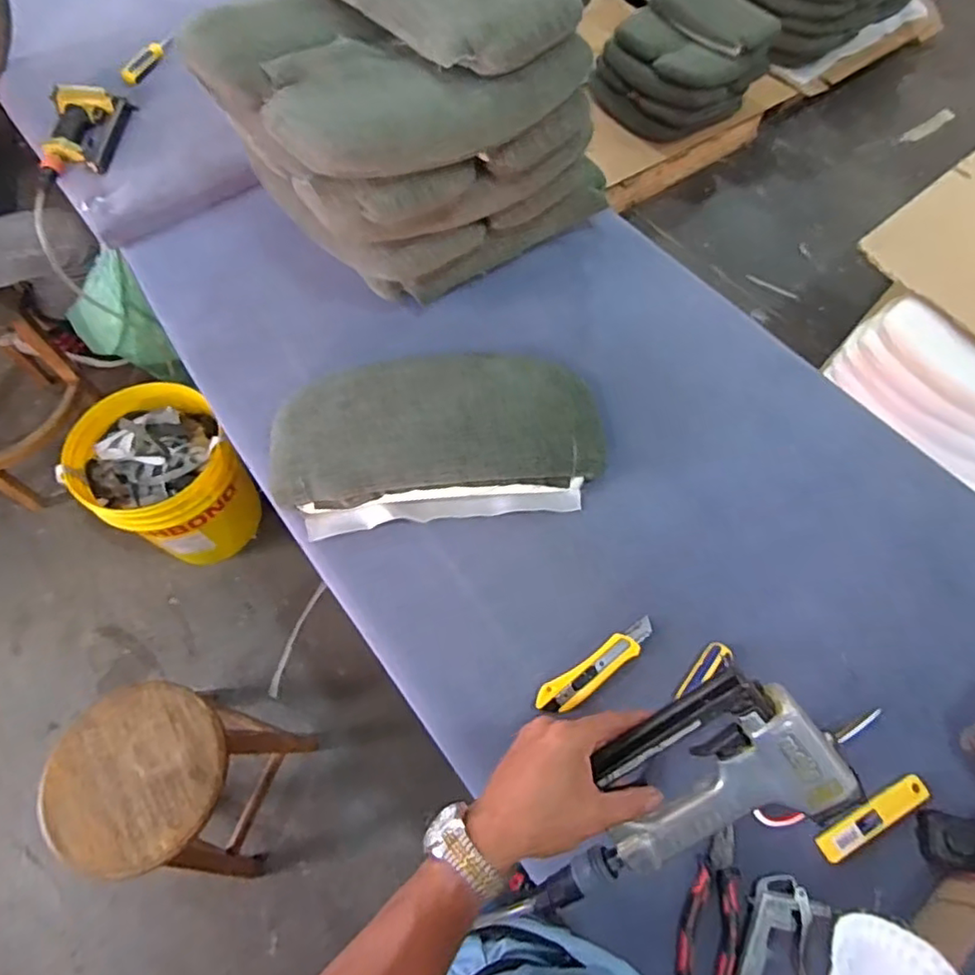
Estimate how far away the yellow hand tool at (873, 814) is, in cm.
64.3
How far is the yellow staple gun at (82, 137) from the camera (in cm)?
108.8
